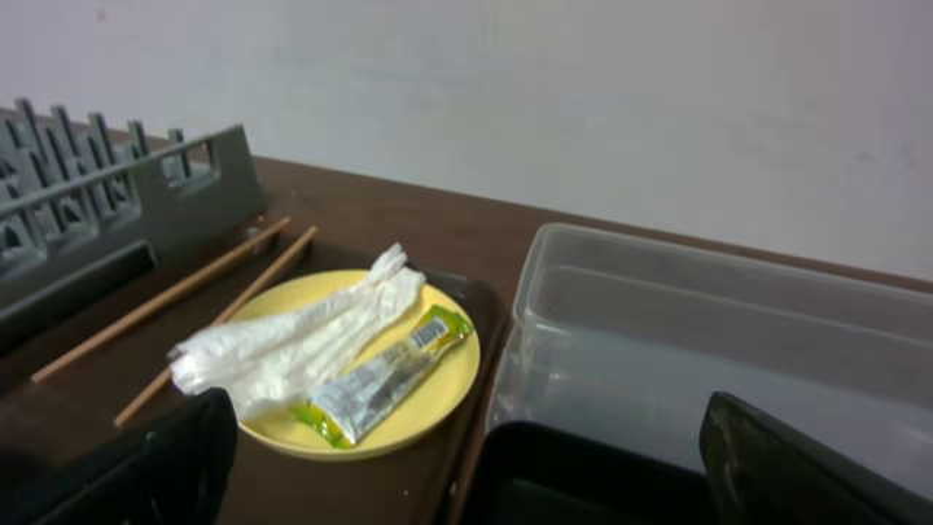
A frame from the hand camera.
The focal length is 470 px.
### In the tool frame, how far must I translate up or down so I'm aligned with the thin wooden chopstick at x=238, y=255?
10.7 centimeters down

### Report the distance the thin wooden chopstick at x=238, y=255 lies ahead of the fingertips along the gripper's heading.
32.7 centimeters

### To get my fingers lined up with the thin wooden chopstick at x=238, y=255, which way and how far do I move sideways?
21.0 centimeters to the left

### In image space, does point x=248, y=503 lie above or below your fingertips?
below

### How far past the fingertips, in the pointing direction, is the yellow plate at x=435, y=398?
18.3 centimeters

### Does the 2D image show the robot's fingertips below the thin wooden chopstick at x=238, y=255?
yes

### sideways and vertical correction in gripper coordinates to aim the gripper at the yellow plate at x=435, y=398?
2.0 centimeters to the left, 14.9 centimeters down

